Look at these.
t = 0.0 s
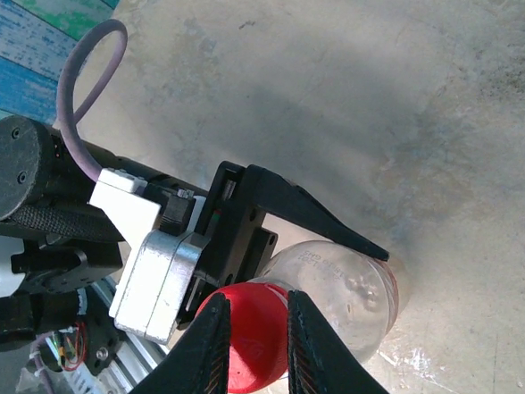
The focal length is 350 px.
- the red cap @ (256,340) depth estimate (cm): 10
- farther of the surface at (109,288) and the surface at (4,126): surface at (109,288)
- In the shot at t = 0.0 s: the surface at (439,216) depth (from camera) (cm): 30
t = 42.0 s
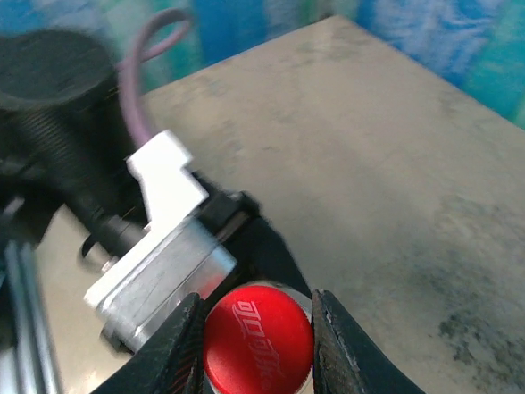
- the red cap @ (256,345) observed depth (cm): 8
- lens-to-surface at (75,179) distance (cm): 16
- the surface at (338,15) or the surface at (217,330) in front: surface at (217,330)
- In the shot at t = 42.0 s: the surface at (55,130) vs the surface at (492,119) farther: surface at (492,119)
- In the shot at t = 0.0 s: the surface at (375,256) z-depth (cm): 19
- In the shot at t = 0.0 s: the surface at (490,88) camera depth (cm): 30
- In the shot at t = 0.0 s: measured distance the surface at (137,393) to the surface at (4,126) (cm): 18
